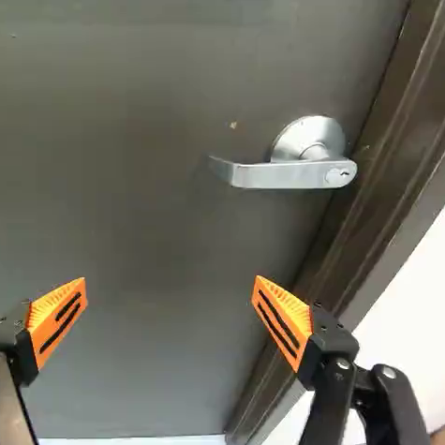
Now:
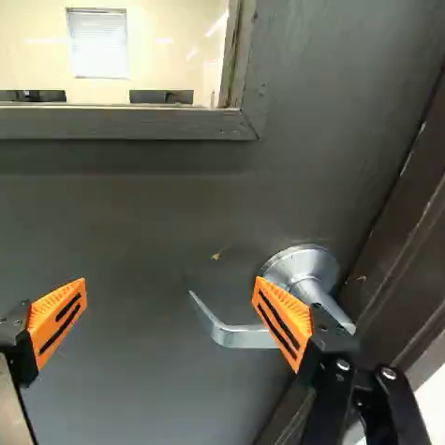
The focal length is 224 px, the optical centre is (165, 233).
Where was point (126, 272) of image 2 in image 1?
[152, 141]
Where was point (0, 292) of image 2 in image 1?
[40, 161]
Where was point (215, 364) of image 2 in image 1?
[226, 256]
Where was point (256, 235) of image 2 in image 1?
[269, 101]
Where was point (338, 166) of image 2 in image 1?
[344, 25]
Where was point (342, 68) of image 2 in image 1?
out of view
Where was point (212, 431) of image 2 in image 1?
[221, 339]
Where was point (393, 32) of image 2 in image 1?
out of view
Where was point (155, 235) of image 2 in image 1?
[179, 99]
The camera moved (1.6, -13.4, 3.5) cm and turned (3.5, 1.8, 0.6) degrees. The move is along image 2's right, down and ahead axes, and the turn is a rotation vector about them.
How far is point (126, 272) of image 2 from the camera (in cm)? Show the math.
Match in image 1: (152, 141)
Lens distortion: small
Without the rotation = (152, 141) rotated by (-3.5, -1.8, -0.6) degrees = (144, 157)
Parallax in y = 157 − 272 = -115 px
Pixels from centre = 157 − 233 = -76 px
Depth = (focal length × move down − pixels from centre × move ahead) ÷ parallax = (224 × (-13.4) − (-76) × 3.5) ÷ (-115) = (-3001.6 − (-266)) ÷ (-115) = -2735.6 ÷ (-115) = 23.8 cm
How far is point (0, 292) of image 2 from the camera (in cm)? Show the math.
Match in image 1: (40, 161)
Lens distortion: small
Without the rotation = (40, 161) rotated by (-3.5, -1.8, -0.6) degrees = (32, 176)
Parallax in y = 176 − 292 = -116 px
Pixels from centre = 176 − 233 = -57 px
Depth = (focal length × move down − pixels from centre × move ahead) ÷ parallax = (224 × (-13.4) − (-57) × 3.5) ÷ (-116) = (-3001.6 − (-199.5)) ÷ (-116) = -2802.1 ÷ (-116) = 24.2 cm
